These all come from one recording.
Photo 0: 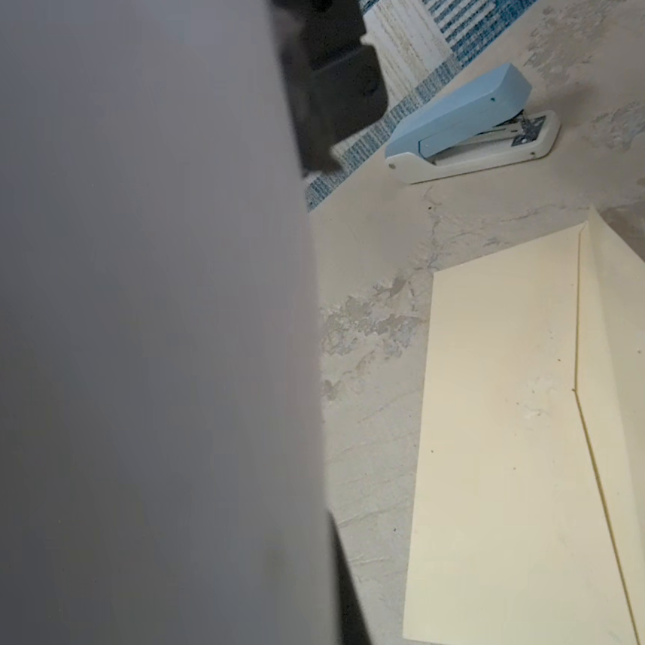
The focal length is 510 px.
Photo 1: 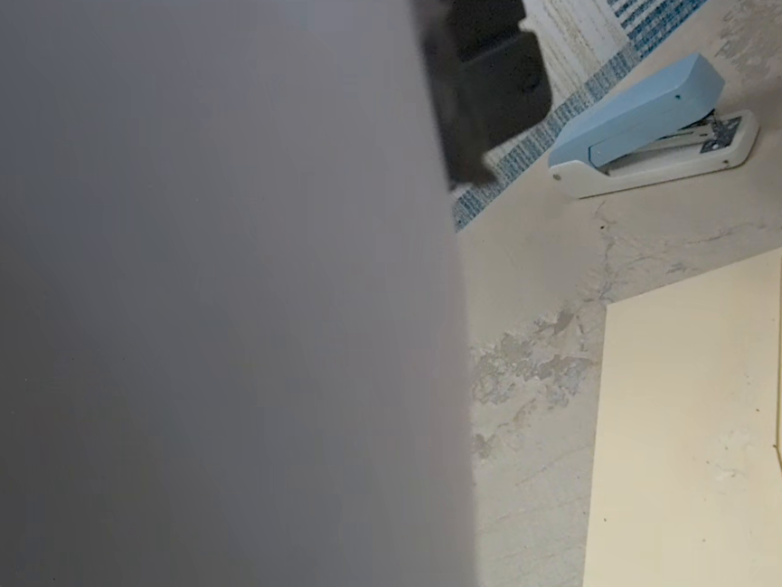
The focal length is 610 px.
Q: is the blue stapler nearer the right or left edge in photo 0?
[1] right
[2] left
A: [1] right
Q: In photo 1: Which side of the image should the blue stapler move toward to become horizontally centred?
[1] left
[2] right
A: [1] left
